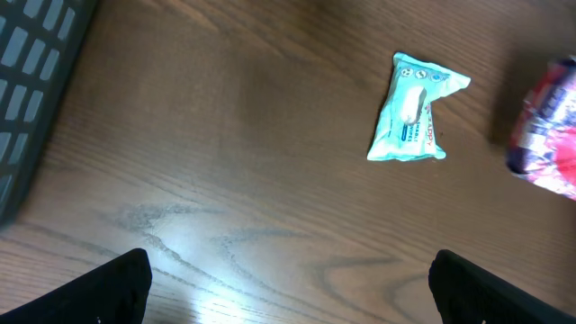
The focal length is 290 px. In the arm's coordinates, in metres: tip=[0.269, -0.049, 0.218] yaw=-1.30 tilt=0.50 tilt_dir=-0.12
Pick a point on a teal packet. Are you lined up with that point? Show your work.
Teal packet: pixel (425, 81)
Spot straight below the gripper: (245, 193)
Error right in the picture ≈ 0.208 m
Error up in the picture ≈ 0.133 m
Picture right, in the arm's axes = (cos(yaw), sin(yaw)) = (cos(-1.30), sin(-1.30)) = (0.267, -0.964)
Picture up, in the arm's axes = (-sin(yaw), cos(yaw)) = (0.964, 0.267)
Move = error right × picture right + error up × picture up = 0.208 × (0.267, -0.964) + 0.133 × (0.964, 0.267) = (0.184, -0.165) m
Goal = tip + move = (0.269, -0.049) + (0.184, -0.165) = (0.453, -0.214) m
Distance to move = √(0.184² + (-0.165)²) = 0.247 m
Lined up (within 0.02 m)? 0.247 ≥ 0.02, so no
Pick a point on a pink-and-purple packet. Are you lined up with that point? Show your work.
Pink-and-purple packet: pixel (543, 142)
Spot straight below the gripper: (245, 193)
Error right in the picture ≈ 0.306 m
Error up in the picture ≈ 0.059 m
Picture right, in the arm's axes = (cos(yaw), sin(yaw)) = (cos(-1.30), sin(-1.30)) = (0.267, -0.964)
Picture up, in the arm's axes = (-sin(yaw), cos(yaw)) = (0.964, 0.267)
Move = error right × picture right + error up × picture up = 0.306 × (0.267, -0.964) + 0.059 × (0.964, 0.267) = (0.139, -0.279) m
Goal = tip + move = (0.269, -0.049) + (0.139, -0.279) = (0.408, -0.328) m
Distance to move = √(0.139² + (-0.279)²) = 0.312 m
Lined up (within 0.02 m)? 0.312 ≥ 0.02, so no
